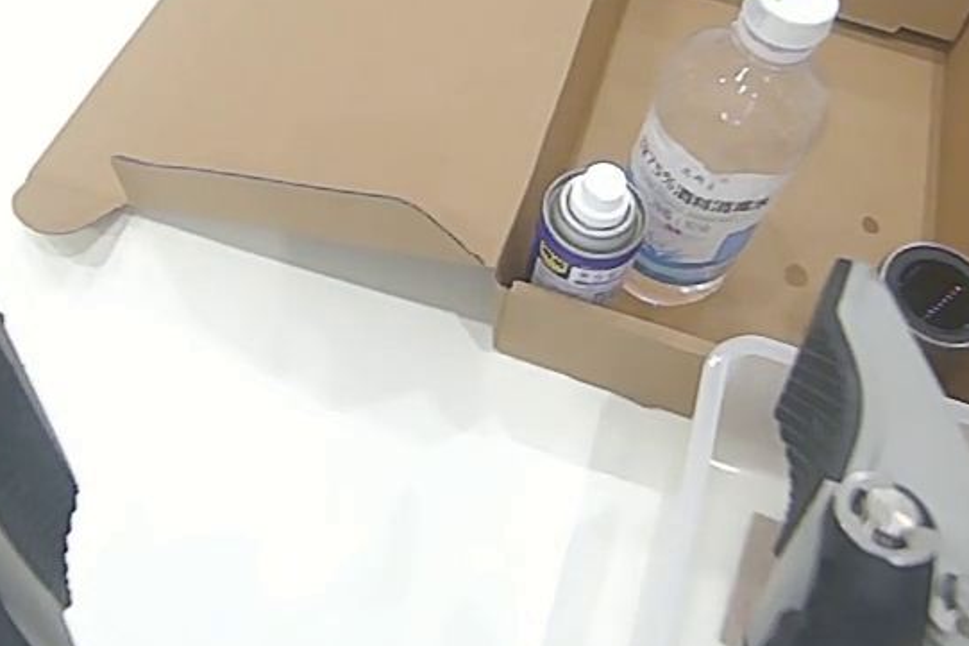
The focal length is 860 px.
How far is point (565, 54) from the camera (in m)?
0.437
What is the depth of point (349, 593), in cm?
36.3
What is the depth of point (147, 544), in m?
0.373
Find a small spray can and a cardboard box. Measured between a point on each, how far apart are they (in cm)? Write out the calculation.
Small spray can: at (590, 222), depth ~ 33.9 cm
Cardboard box: at (383, 52), depth ~ 46.9 cm
Difference across the image ~ 12.4 cm
Depth difference = 46.9 - 33.9 = 13.0 cm
Total distance = sqrt(difference across the image**2 + depth difference**2) = sqrt(12.4**2 + 13.0**2) = 18.0 cm
